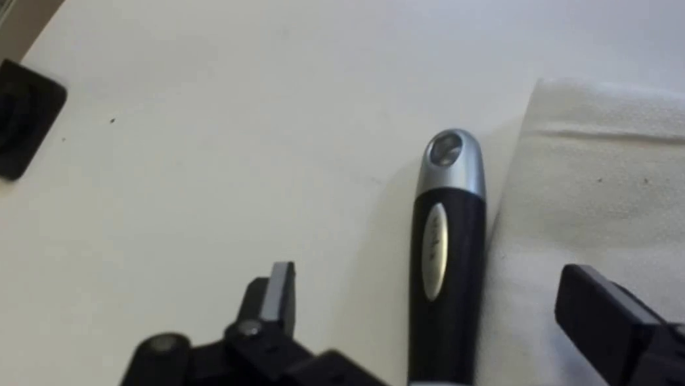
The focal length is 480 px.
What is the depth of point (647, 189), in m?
0.175
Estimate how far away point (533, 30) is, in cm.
22.0
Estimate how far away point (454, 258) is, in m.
0.183
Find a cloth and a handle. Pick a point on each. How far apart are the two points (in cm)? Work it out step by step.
Cloth: at (630, 190), depth ≈ 17.7 cm
Handle: at (448, 210), depth ≈ 18.8 cm
Difference across the image ≈ 6.4 cm
Depth difference = 18.8 - 17.7 = 1.1 cm
Total distance = √(difference across the image² + depth difference²) = √(6.4² + 1.1²) = 6.5 cm
